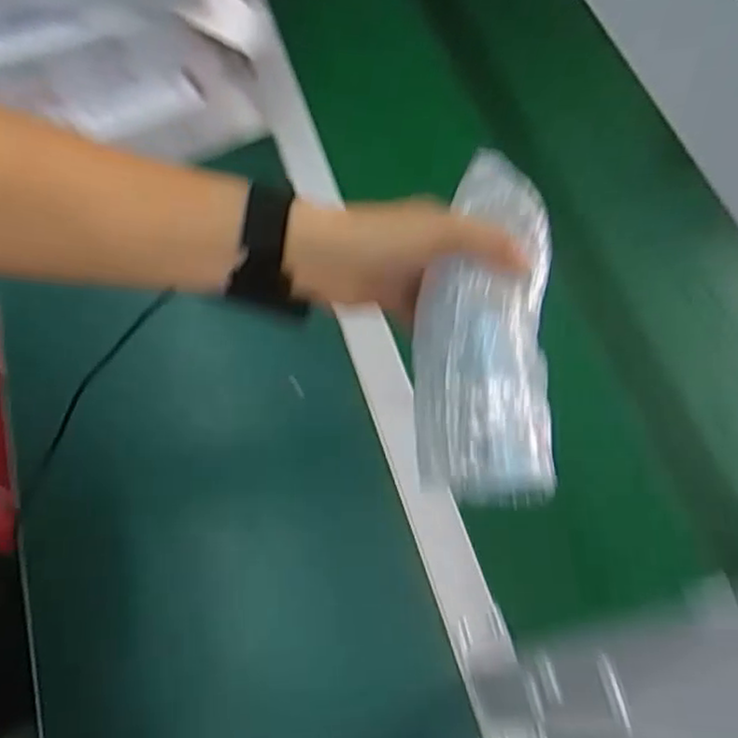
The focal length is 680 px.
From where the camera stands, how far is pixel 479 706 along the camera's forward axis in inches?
19.65

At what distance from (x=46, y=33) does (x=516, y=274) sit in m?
0.481

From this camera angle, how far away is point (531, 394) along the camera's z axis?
1.240 feet

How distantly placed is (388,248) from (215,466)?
0.343 m

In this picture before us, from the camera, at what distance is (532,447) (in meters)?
0.354

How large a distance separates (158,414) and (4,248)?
31.0 cm

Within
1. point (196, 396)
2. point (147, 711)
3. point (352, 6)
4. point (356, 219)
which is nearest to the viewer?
point (356, 219)

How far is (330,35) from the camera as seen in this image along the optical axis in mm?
1041

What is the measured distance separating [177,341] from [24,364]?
127 mm

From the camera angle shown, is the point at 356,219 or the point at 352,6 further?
the point at 352,6

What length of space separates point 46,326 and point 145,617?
26.6 cm

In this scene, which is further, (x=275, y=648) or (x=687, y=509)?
(x=687, y=509)

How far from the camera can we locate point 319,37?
1.044m

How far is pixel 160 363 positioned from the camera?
2.029 feet

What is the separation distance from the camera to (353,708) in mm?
565

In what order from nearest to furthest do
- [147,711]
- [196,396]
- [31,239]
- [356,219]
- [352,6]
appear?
1. [31,239]
2. [356,219]
3. [147,711]
4. [196,396]
5. [352,6]

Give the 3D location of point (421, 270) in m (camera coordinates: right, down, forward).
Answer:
(0.030, -0.057, 0.392)

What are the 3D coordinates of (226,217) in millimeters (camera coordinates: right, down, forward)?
(-75, -80, 361)

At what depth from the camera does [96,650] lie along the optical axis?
0.567m

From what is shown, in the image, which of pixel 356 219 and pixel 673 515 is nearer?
pixel 356 219

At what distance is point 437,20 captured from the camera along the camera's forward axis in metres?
0.978

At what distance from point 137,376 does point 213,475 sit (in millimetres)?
115

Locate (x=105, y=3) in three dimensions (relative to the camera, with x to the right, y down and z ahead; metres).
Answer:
(-0.223, -0.309, 0.576)
